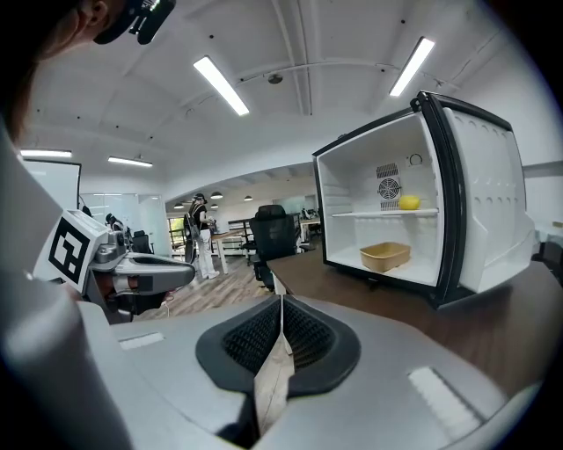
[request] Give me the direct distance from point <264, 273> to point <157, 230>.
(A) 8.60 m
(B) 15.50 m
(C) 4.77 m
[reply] (C)
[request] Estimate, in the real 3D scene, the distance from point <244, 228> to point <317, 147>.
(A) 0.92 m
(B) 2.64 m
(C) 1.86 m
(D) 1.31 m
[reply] (B)
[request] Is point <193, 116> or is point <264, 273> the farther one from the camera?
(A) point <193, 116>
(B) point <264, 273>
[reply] (A)
